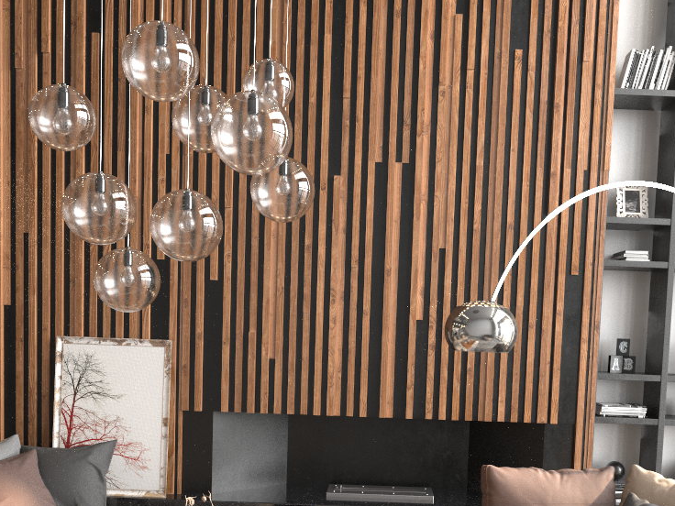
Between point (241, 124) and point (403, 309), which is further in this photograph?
point (403, 309)

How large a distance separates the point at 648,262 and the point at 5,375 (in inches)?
166

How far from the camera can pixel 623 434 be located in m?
5.44

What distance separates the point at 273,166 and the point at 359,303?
2771 mm

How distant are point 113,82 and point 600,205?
10.3 feet

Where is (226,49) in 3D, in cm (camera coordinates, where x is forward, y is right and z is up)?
(532, -68, 124)

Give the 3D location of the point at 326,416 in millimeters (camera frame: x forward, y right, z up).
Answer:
(5521, -78, -1135)

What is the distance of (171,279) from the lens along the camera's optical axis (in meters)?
5.19

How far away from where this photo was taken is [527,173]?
5137 mm

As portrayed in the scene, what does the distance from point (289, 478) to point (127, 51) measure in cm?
373

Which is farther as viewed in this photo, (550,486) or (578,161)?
(578,161)

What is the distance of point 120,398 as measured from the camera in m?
5.09

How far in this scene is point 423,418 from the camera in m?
5.05

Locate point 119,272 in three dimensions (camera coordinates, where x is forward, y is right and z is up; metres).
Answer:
(2.97, -0.78, -0.08)

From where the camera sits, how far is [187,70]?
96.7 inches

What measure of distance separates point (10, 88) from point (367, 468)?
3349 mm

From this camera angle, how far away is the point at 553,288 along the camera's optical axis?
5.07 m

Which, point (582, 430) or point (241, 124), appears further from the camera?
point (582, 430)

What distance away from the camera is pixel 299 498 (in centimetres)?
503

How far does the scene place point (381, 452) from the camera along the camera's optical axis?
5.48 metres

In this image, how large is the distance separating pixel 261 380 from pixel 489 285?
5.15ft

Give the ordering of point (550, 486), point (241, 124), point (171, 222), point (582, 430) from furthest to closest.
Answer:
point (582, 430) > point (550, 486) > point (171, 222) > point (241, 124)

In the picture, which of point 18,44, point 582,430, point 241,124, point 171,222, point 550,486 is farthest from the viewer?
point 18,44
